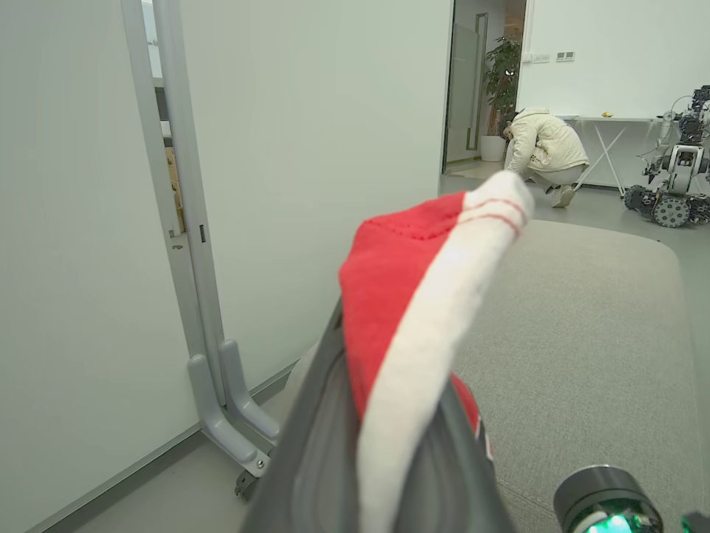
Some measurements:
far object the spot at pixel (635,199) vs the spot at pixel (397,44) - The spot at pixel (635,199)
farther from lens, the spot at pixel (591,260) or the spot at pixel (195,209) - The spot at pixel (591,260)
the spot at pixel (591,260) → the spot at pixel (397,44) length - 31 inches
the spot at pixel (126,122) vs the spot at pixel (194,212) nearer - The spot at pixel (126,122)
dist the spot at pixel (126,122) to the spot at pixel (195,209) - 7 inches
measured distance the spot at pixel (635,199) to the spot at pixel (194,212) - 127 inches
lens-to-spot at pixel (221,465) distance - 30 inches
